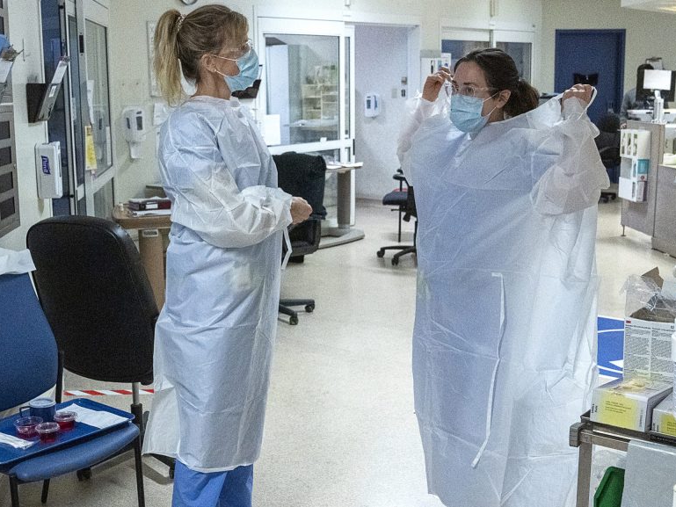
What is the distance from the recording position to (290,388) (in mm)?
4043

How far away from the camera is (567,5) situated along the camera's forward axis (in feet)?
34.5

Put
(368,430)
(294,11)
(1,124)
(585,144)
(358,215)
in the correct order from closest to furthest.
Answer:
1. (585,144)
2. (1,124)
3. (368,430)
4. (294,11)
5. (358,215)

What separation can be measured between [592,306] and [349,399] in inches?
69.1

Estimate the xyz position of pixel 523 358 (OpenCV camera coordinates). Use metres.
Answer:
(0.50, 0.28, 2.32)

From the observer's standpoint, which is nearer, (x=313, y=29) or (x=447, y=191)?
(x=447, y=191)

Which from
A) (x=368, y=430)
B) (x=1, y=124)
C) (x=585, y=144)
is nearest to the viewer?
(x=585, y=144)

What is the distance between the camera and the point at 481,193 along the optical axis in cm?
232

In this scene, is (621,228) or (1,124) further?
(621,228)

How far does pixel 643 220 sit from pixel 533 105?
5.24 metres

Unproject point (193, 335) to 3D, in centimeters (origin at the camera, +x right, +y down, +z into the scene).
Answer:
(-37, 21, 224)

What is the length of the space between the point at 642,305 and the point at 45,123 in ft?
8.92

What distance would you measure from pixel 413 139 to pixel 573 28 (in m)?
8.85

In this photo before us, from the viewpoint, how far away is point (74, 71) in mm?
4480

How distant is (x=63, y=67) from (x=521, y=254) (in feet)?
6.79

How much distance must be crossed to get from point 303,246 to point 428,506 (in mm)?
2667

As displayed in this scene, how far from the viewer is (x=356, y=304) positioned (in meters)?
5.57

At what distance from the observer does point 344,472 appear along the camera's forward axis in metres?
3.16

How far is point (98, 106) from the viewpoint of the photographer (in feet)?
17.3

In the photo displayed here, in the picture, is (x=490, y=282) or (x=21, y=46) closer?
(x=490, y=282)

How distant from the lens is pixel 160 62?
2261mm

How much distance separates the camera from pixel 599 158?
2213 mm

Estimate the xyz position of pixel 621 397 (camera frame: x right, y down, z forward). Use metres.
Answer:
(0.52, 0.27, 1.60)
